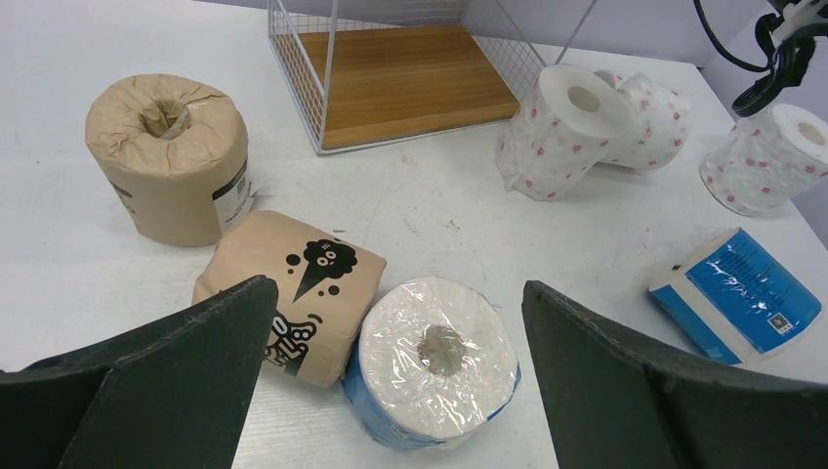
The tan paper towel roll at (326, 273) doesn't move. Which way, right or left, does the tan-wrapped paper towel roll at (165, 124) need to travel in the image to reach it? right
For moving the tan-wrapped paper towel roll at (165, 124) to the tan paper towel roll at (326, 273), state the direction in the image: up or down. down
